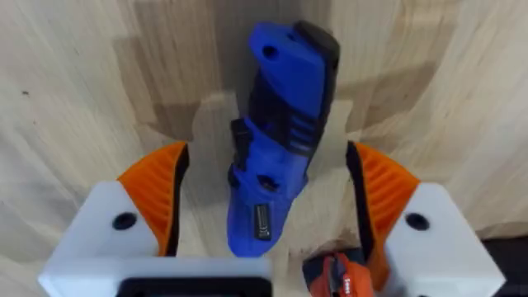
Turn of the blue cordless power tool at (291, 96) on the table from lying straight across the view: 85 degrees
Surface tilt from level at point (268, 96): 37 degrees
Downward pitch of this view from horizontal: 44 degrees
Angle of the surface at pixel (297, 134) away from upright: 80 degrees
